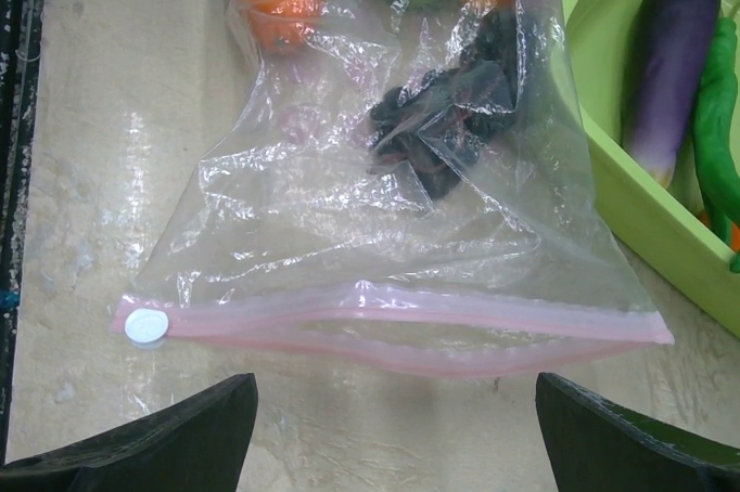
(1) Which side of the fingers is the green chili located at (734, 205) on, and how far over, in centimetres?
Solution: right: 19
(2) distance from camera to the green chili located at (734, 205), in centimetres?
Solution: 25
